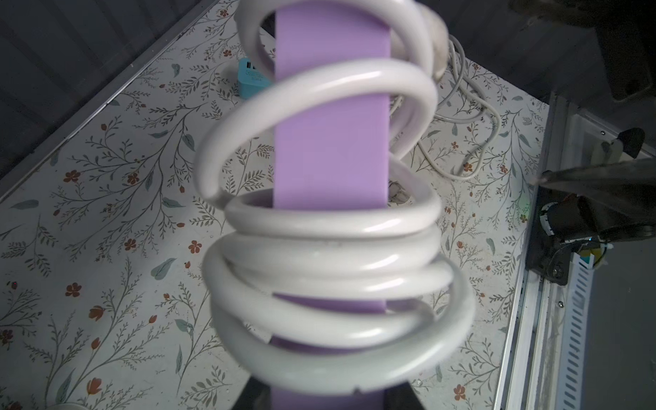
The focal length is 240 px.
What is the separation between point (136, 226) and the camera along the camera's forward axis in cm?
32.2

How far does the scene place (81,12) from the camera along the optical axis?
0.32 meters

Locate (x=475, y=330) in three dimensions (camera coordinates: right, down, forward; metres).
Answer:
(0.225, 0.179, 0.365)

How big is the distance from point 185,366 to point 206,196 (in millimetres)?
320

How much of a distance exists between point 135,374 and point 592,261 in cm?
73.3

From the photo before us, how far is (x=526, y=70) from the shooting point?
1.779 ft

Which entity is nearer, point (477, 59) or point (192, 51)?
point (192, 51)

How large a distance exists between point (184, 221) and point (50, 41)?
276 mm

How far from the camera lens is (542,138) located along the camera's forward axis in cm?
50.4

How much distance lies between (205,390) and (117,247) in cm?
20.5

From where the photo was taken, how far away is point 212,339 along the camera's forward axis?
0.30 meters

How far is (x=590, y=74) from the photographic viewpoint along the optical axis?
49.8 cm

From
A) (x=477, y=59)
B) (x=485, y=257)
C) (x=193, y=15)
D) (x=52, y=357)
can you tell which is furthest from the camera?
(x=477, y=59)

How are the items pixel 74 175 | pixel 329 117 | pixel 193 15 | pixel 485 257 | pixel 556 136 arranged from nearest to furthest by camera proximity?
pixel 329 117 < pixel 74 175 < pixel 485 257 < pixel 193 15 < pixel 556 136

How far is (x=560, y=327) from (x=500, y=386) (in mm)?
146

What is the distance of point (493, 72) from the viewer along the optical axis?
0.57 m

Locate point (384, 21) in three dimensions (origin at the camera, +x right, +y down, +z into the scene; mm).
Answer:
(14, -42, 59)

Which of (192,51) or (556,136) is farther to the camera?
(556,136)

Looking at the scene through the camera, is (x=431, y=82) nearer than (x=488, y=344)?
Yes

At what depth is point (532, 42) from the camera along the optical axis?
49.9cm

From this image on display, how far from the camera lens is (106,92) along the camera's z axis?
1.231 ft

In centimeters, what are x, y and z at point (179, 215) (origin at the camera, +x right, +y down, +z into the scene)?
(-21.2, 1.5, 33.6)

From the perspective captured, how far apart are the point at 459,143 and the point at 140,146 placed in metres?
0.55
